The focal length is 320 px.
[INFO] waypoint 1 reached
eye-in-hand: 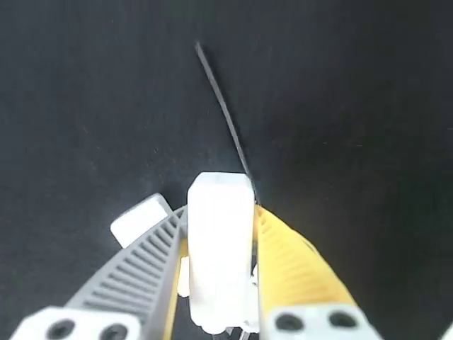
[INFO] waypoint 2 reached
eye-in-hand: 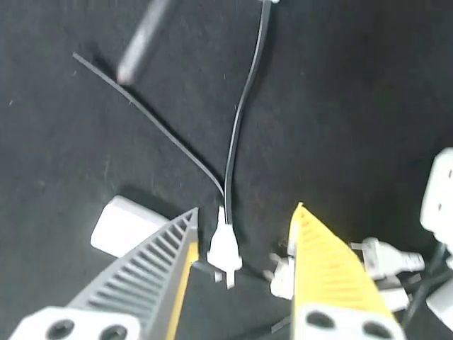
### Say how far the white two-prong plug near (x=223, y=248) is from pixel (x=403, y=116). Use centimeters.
About 13.4 cm.

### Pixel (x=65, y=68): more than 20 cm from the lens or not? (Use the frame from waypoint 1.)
No.

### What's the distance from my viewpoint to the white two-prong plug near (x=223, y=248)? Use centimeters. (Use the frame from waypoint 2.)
About 20.7 cm.

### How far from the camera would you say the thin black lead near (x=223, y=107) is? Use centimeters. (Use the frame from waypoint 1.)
About 17.7 cm.

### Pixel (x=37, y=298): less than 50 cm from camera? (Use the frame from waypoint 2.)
Yes.

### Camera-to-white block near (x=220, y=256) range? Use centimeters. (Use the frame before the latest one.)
About 11.2 cm.

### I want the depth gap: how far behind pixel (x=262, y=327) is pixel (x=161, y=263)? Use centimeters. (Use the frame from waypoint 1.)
About 2.1 cm.

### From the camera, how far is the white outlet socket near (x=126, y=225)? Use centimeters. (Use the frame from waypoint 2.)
About 19.6 cm.

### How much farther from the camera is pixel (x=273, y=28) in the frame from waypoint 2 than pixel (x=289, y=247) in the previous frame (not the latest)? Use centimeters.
7.0 cm.

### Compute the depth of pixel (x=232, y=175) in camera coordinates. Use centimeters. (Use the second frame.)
About 20.5 cm.

